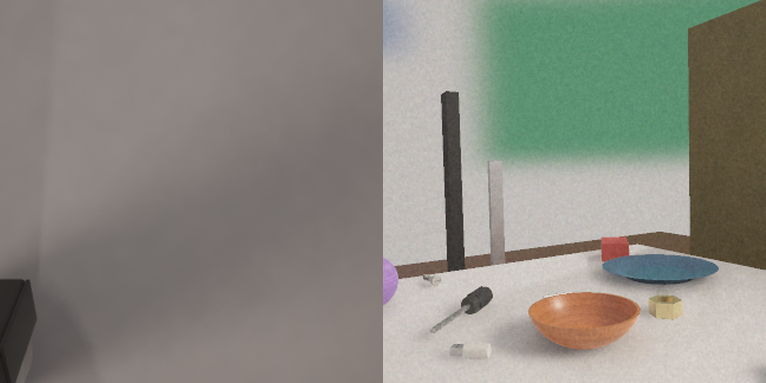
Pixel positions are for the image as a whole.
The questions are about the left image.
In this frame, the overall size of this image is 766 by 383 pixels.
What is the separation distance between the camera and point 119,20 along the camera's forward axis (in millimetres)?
197

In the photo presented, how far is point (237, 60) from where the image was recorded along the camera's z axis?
201mm

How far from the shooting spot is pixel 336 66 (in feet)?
0.67

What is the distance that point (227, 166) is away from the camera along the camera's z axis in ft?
0.67

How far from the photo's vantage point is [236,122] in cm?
20.2

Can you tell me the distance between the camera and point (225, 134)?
202mm

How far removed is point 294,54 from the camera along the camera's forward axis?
0.20 meters

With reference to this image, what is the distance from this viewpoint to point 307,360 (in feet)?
0.69

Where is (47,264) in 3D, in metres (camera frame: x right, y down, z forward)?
(-0.059, 0.030, 0.202)

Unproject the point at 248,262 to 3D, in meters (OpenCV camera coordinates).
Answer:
(0.023, 0.029, 0.206)

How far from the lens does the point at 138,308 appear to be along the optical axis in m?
0.20

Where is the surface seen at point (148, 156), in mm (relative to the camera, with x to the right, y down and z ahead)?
(-17, -14, 201)
